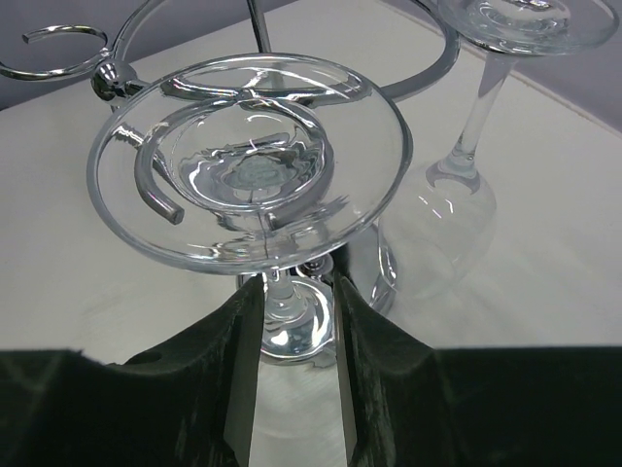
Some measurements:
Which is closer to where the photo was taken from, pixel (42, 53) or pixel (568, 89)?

Pixel (568, 89) is nearer.

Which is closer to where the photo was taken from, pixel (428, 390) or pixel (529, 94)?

Pixel (428, 390) is nearer.

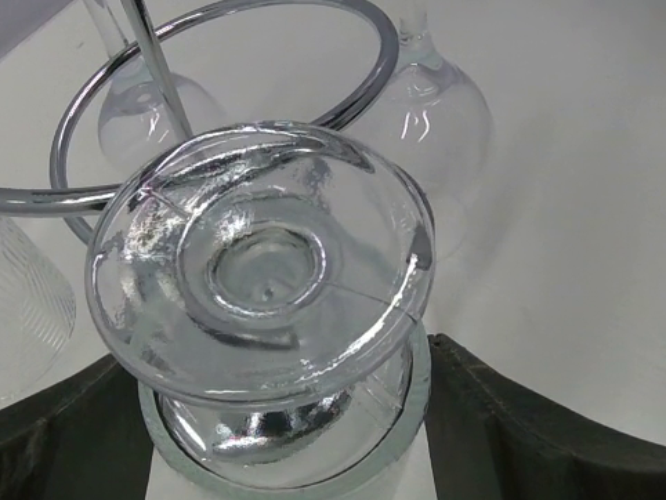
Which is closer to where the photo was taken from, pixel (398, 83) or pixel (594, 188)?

Pixel (398, 83) is nearer.

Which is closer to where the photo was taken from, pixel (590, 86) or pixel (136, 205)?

Pixel (136, 205) is nearer.

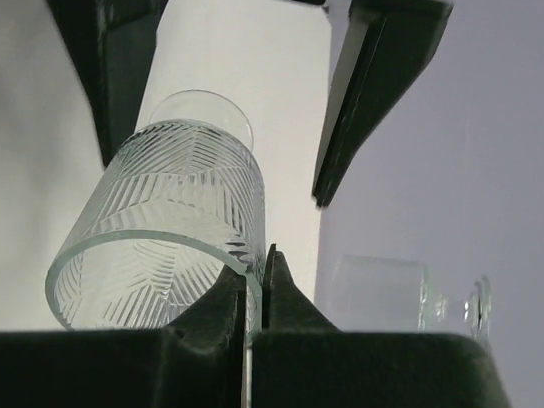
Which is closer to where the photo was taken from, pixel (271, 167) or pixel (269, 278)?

Pixel (269, 278) is nearer.

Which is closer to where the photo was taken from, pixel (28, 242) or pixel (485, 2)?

Pixel (28, 242) is nearer.

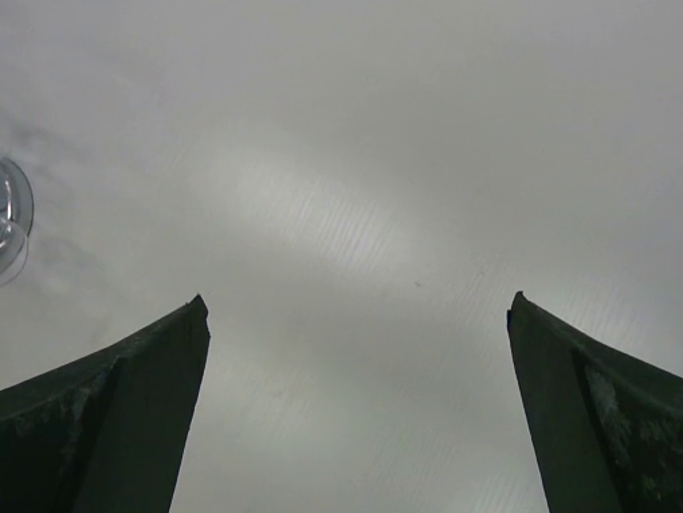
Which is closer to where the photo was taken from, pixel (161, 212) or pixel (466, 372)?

Pixel (466, 372) is nearer.

